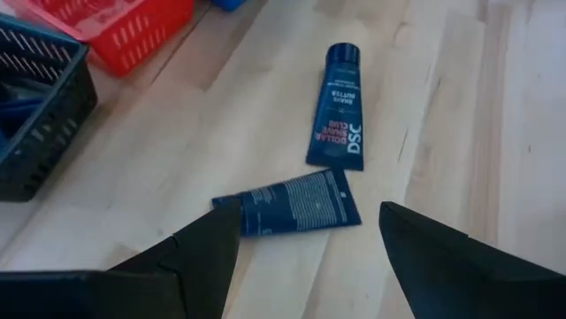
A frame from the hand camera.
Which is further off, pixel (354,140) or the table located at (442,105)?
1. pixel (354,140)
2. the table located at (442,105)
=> 2.
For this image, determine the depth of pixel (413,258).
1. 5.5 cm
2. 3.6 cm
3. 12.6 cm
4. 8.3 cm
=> 4.
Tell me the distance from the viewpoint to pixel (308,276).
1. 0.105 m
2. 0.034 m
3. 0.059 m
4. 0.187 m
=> 4.
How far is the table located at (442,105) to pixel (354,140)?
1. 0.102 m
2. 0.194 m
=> 1.
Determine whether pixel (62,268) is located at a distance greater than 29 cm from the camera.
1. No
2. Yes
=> 1.
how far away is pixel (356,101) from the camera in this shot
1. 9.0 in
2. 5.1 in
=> 1.
